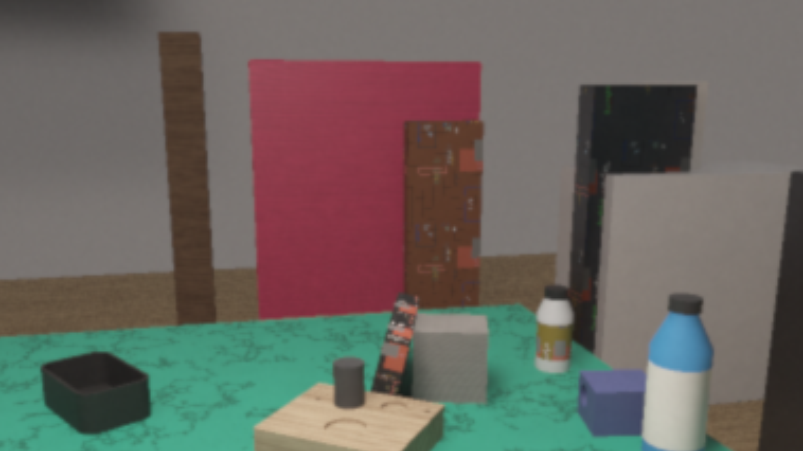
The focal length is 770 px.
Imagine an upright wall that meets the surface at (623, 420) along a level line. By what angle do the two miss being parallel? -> Roughly 0°.
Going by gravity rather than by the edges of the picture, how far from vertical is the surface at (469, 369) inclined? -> Roughly 0°.
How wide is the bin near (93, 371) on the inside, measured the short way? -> Roughly 0.070 meters.
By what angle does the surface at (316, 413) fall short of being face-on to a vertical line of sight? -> Roughly 1°.
